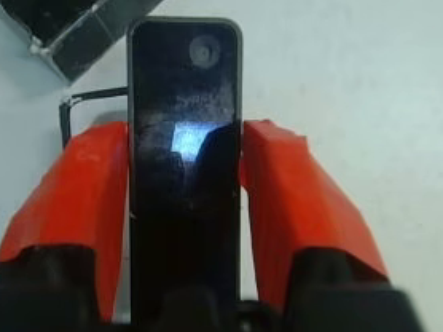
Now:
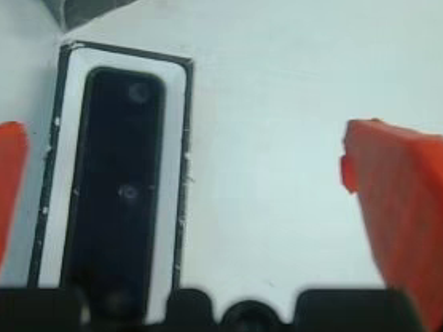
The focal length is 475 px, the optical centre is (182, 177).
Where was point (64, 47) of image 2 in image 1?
[62, 105]
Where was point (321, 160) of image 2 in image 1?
[386, 143]
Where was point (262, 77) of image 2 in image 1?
[292, 67]
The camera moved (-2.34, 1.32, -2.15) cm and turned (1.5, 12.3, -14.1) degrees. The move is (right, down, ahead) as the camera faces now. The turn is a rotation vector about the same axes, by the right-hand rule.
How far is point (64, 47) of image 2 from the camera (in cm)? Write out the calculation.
Same point in image 1: (62, 105)
Lens distortion: small
Corrected for the turn = (62, 105) rotated by (-1.5, -12.3, 14.1) degrees = (-31, 70)
Shift in x = -31 - 64 = -95 px
Pixels from centre = -31 - 182 = -213 px
Depth = (focal length * move right - pixels from centre * move ahead) / shift = (475 * (-2.34) - (-213) * (-2.15)) / (-95) = (-1111.5 - 457.95) / (-95) = -1569.45 / (-95) = 16.5 cm
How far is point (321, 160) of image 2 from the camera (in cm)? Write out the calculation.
Same point in image 1: (386, 143)
Lens distortion: small
Corrected for the turn = (386, 143) rotated by (-1.5, -12.3, 14.1) degrees = (275, 193)
Shift in x = 275 - 321 = -46 px
Pixels from centre = 275 - 182 = 93 px
Depth = (focal length * move right - pixels from centre * move ahead) / shift = (475 * (-2.34) - 93 * (-2.15)) / (-46) = (-1111.5 - (-199.95)) / (-46) = -911.55 / (-46) = 19.8 cm
